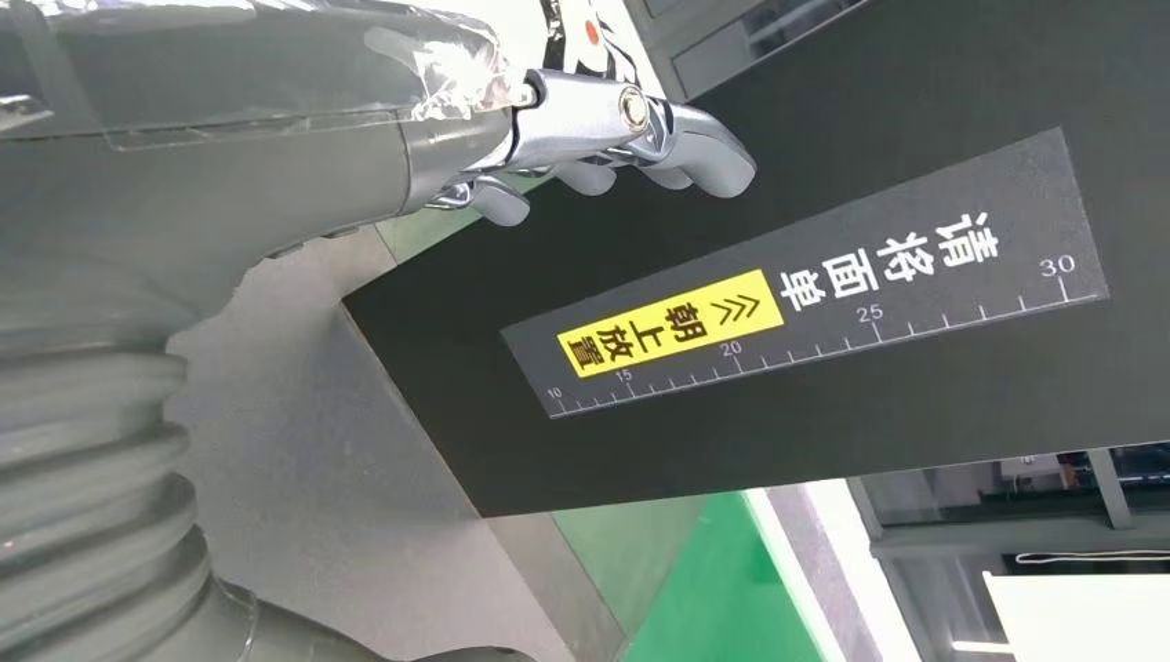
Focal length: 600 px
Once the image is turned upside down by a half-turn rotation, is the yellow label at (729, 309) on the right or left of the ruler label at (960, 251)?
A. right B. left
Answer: A.
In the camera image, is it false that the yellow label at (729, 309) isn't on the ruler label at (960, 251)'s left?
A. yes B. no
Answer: A.
